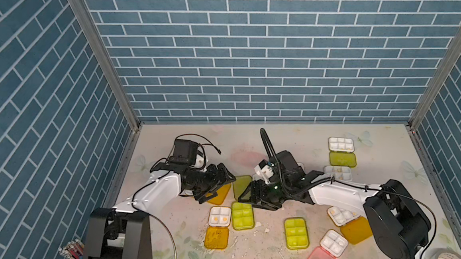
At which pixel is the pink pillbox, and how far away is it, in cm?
(334, 244), 89.8 cm
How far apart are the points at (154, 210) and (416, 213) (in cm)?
49.7
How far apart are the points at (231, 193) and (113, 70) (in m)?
0.613
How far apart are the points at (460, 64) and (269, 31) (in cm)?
66.0
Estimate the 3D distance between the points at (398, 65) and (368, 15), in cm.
23.9
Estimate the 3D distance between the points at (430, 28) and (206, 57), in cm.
75.3
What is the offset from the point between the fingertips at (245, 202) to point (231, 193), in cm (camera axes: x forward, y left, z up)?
10.1, 5.3, 1.3
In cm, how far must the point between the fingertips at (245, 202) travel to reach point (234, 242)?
12.7
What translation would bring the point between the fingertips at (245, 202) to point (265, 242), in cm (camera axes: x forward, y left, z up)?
-0.1, -6.5, -12.4
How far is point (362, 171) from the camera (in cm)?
108.0
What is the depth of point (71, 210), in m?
0.857
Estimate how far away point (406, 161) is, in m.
1.122
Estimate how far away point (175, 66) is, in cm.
106.0
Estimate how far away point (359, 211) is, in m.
0.589
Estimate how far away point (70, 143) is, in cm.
85.4
